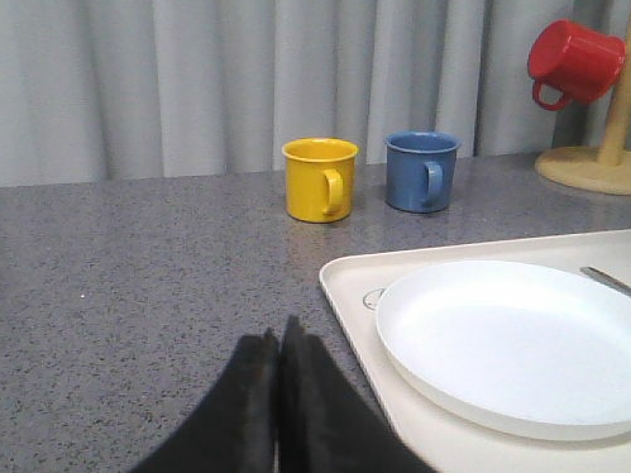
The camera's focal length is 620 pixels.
The red mug located at (x=578, y=61) is offset from the wooden mug tree located at (x=606, y=168), in the camera's directions, by 70 millimeters to the left, 104 millimeters up and 79 millimeters back.
toward the wooden mug tree, the camera-relative depth direction for the round white plate located at (x=527, y=349): farther
Toward the round white plate located at (x=527, y=349), the red mug must move in the image in this vertical direction: down.
Answer: to be horizontally centred in the photo, the round white plate located at (x=527, y=349) moves left.
